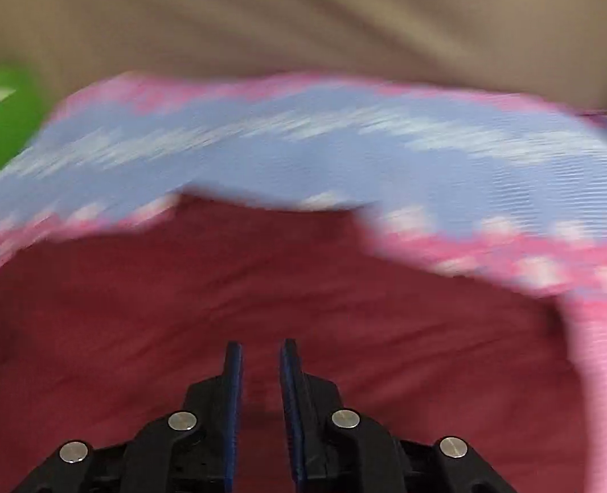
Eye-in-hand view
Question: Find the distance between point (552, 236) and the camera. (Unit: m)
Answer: 0.32 metres

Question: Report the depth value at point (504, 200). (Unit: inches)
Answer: 14 inches

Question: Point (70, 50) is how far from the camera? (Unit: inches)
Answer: 18 inches

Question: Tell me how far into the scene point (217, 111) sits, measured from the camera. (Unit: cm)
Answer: 52 centimetres

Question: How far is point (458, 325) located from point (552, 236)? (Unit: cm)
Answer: 19 centimetres

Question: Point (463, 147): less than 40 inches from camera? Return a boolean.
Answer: true

